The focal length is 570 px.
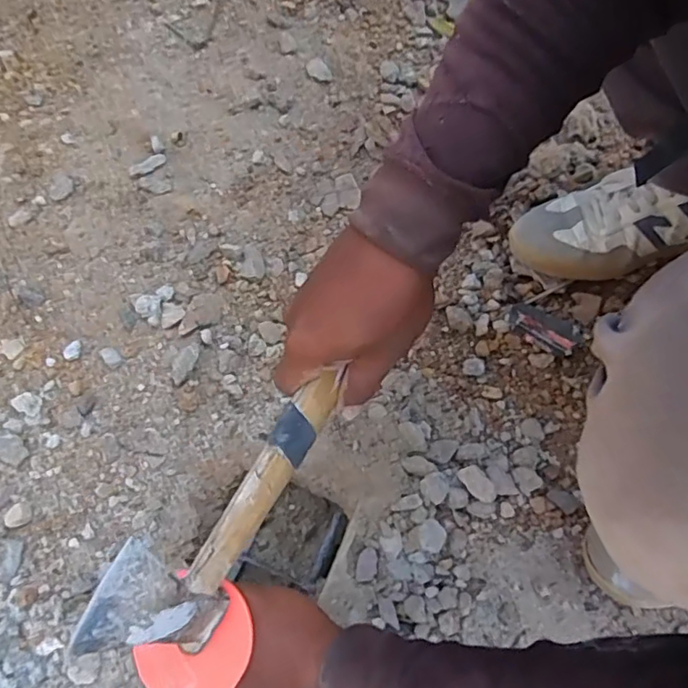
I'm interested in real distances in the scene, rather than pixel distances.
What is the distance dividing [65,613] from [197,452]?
0.527 feet

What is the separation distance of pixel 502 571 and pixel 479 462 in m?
0.095

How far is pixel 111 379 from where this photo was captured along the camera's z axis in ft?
1.753

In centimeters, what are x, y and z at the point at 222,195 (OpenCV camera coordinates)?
(-13.1, -16.1, 62.1)

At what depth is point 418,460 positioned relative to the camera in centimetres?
52.7

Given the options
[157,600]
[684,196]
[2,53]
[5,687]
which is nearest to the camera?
[157,600]

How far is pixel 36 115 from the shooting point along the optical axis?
65.4cm

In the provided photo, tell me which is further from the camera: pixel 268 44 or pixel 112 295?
pixel 268 44

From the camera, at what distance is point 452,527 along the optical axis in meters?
0.515

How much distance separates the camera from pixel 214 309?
22.79 inches

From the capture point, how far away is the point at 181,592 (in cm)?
32.4

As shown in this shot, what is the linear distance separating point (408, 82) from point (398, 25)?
99 mm

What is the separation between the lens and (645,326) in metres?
0.217

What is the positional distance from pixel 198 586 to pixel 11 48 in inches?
26.93

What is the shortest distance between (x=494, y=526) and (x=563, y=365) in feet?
0.601

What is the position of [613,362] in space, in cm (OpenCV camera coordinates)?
(10.4, 0.7, 22.1)

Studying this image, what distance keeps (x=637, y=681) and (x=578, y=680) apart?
0.094 ft

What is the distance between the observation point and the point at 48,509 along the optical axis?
482 mm

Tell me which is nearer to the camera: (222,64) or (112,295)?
(112,295)

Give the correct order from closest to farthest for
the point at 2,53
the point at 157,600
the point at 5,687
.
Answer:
1. the point at 157,600
2. the point at 5,687
3. the point at 2,53

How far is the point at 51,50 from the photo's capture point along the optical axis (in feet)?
2.285

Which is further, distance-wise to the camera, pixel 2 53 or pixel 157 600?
pixel 2 53

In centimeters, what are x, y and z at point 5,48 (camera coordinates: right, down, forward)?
(-40.6, -35.4, 68.9)
